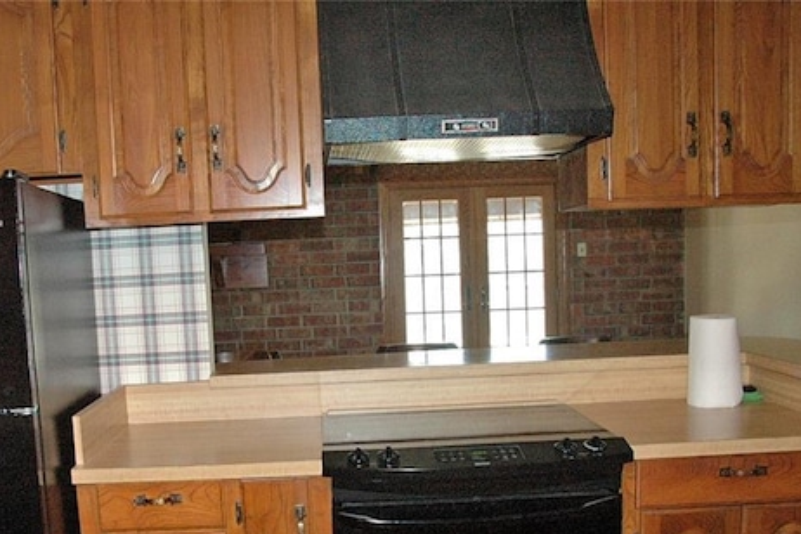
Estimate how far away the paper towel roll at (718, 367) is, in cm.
230.7
